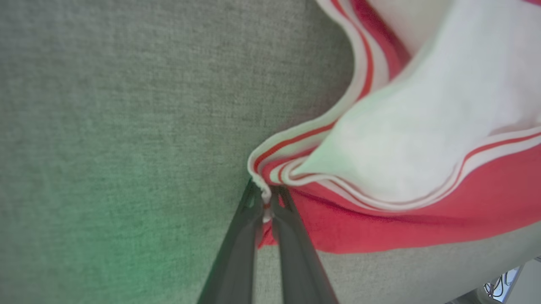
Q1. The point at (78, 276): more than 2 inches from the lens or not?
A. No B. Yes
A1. B. Yes

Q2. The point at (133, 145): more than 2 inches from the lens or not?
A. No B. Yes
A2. B. Yes

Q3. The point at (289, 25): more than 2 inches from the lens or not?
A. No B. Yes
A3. B. Yes

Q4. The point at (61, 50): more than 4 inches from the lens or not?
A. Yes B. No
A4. B. No

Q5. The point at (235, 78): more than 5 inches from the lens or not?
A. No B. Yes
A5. A. No

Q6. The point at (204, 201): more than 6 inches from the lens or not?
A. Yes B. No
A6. B. No

